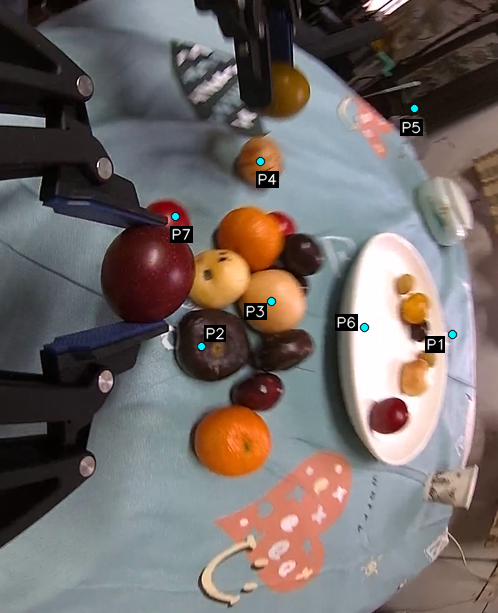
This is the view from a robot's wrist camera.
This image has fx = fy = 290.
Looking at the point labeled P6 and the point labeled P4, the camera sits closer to the point labeled P4.
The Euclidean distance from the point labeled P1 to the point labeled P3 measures 0.45m.
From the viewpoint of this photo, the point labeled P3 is 0.18m away.
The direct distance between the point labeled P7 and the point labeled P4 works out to 0.09m.
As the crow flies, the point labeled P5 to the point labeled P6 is 1.59m.
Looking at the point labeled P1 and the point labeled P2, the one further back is the point labeled P1.
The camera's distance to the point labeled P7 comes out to 0.16m.
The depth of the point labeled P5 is 1.11m.
